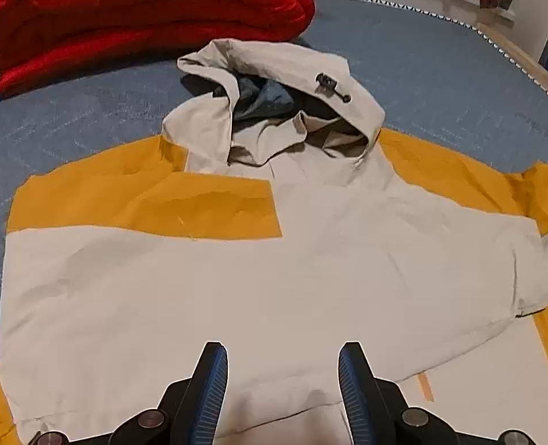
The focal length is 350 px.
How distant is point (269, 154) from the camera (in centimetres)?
36.5

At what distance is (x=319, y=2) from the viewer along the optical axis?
0.863m

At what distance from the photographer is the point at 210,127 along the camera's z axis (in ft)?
1.110

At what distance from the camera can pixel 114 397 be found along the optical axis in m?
0.204

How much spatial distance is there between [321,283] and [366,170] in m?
0.148

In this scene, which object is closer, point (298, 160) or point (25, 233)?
point (25, 233)

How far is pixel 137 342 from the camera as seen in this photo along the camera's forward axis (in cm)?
23.2

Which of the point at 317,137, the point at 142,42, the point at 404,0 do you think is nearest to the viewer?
the point at 317,137

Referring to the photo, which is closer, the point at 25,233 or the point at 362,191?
the point at 25,233

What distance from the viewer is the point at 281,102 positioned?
15.27 inches

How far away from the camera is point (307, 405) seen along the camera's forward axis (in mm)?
219

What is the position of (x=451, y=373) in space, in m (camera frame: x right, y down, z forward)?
(0.146, 0.121, 0.242)

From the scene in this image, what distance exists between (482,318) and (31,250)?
0.412 metres

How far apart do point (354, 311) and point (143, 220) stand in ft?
0.625

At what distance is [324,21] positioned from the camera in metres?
0.751

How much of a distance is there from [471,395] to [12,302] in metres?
0.386

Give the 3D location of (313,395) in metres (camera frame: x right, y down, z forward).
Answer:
(0.027, 0.120, 0.223)

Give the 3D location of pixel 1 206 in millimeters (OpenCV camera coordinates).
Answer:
(-316, -28, 318)

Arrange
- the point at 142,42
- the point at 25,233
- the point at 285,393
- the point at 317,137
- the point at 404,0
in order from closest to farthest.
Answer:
the point at 285,393 < the point at 25,233 < the point at 317,137 < the point at 142,42 < the point at 404,0

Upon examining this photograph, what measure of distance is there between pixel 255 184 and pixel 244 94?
0.129 meters

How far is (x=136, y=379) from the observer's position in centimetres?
21.6

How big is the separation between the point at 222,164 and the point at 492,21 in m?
1.327

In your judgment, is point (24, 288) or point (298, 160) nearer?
point (24, 288)
